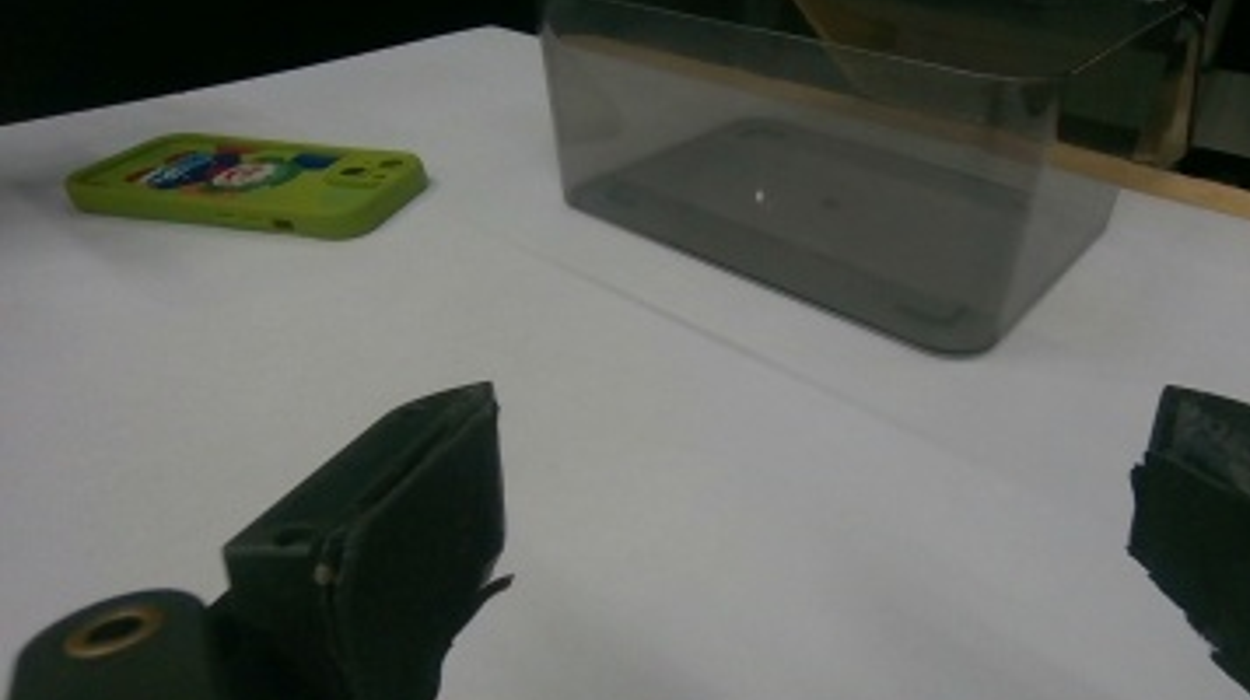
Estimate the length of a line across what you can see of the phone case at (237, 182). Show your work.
Physical span ≈ 16.2 cm
Endpoints: (83, 169), (411, 198)
Span in the image = √((411 - 83)² + (198 - 169)²) = 329 px
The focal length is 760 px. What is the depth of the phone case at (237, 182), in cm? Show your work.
Distance = focal length × physical span / span in the image = 760 × 16.2 / 329 = 37.4 cm
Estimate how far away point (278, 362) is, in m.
0.268
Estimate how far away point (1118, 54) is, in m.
0.258
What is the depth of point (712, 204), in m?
0.306
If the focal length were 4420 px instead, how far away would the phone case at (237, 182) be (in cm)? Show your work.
Distance = focal length × physical span / span in the image = 4420 × 16.2 / 329 = 217.6 cm
